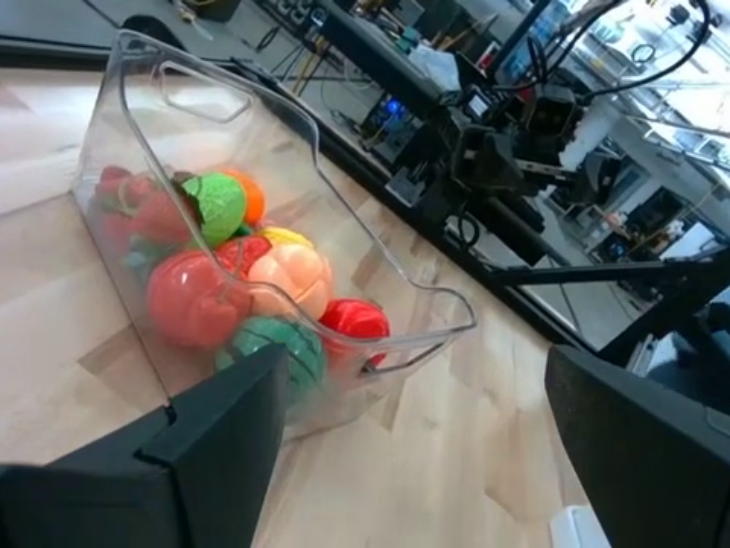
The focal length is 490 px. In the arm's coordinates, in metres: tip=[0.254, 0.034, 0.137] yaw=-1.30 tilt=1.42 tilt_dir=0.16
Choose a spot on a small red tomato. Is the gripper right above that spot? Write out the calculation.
Small red tomato: at (356, 318)
Spot straight below the gripper: below the image
Offset right in the image ~ 0.044 m
Offset up in the image ~ 0.164 m
Image right, in the arm's axes = (cos(yaw), sin(yaw)) = (cos(-1.30), sin(-1.30)) = (0.267, -0.964)
Image up, in the arm's axes = (-sin(yaw), cos(yaw)) = (0.964, 0.267)
Move = offset right * image right + offset up * image up = 0.044 * (0.267, -0.964) + 0.164 * (0.964, 0.267) = (0.170, 0.001) m
Goal = tip + move = (0.254, 0.034) + (0.170, 0.001) = (0.424, 0.035) m
Distance to move = sqrt(0.170**2 + 0.001**2) = 0.170 m
Lined up (within 0.02 m)? 0.170 >= 0.02, so no
